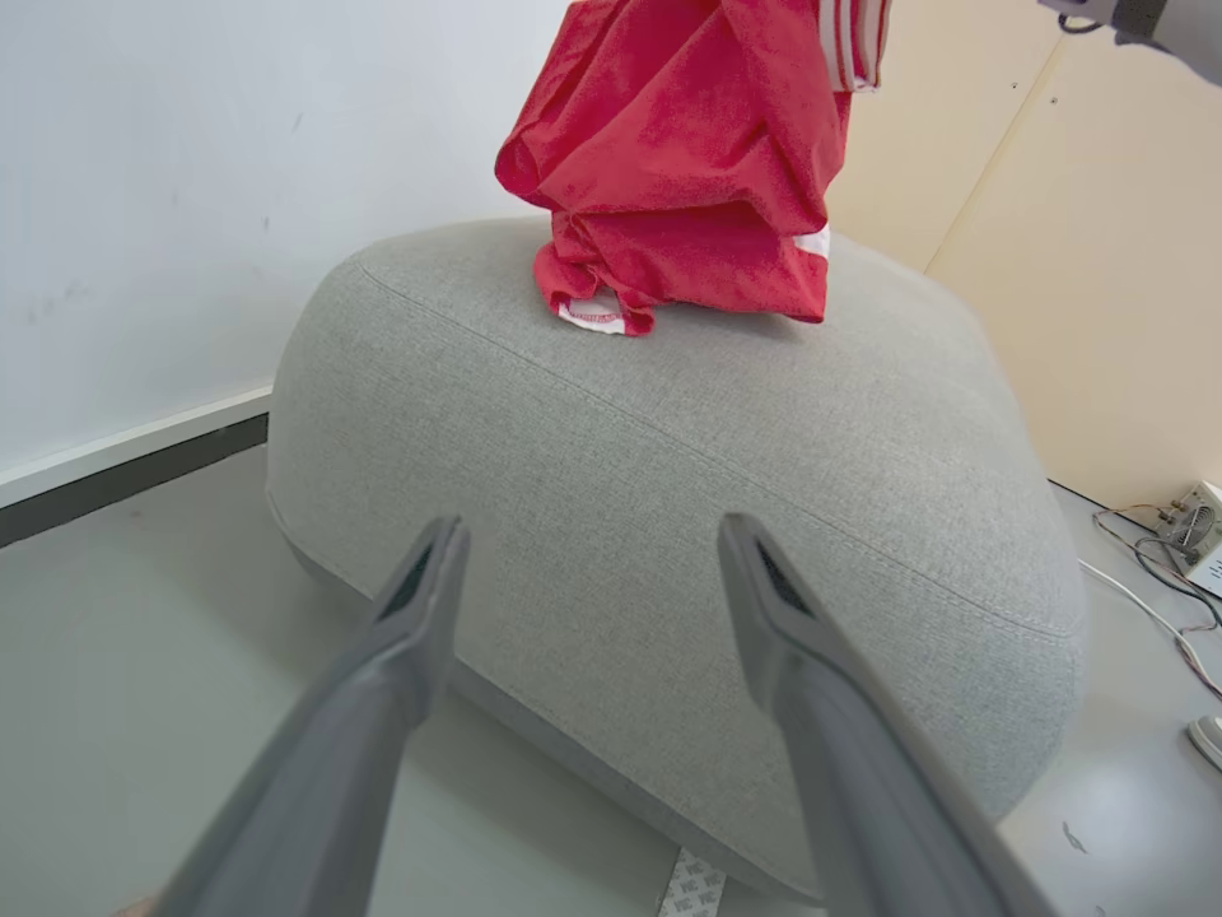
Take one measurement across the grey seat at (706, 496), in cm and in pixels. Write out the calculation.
Real size ≈ 50.8 cm
Edges: (346, 258), (1062, 732)
Size in the image = √((1062 - 346)² + (732 - 258)²) = 859 px
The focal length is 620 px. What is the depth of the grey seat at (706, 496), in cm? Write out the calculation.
Distance from the camera = focal length × real size / size in the image = 620 × 50.8 / 859 = 36.7 cm
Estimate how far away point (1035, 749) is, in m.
0.319
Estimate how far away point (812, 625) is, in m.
0.080
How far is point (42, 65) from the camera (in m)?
0.376
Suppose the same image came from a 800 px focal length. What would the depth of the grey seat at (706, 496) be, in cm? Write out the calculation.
Distance from the camera = focal length × real size / size in the image = 800 × 50.8 / 859 = 47.3 cm
